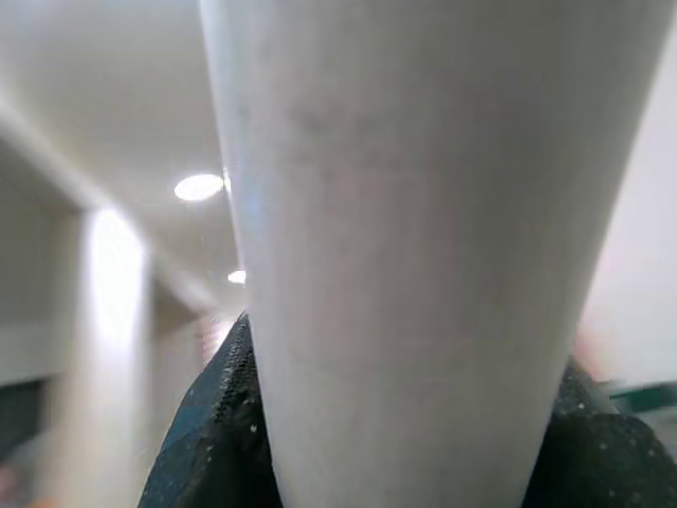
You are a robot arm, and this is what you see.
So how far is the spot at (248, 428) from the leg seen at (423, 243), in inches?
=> 1.4 in.
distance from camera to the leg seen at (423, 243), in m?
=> 0.053 m.
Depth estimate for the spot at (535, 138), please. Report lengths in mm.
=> 53 mm.
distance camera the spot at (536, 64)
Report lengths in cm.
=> 5.3 cm.
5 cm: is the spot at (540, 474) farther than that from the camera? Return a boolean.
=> True
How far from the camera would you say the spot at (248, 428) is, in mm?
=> 63 mm.
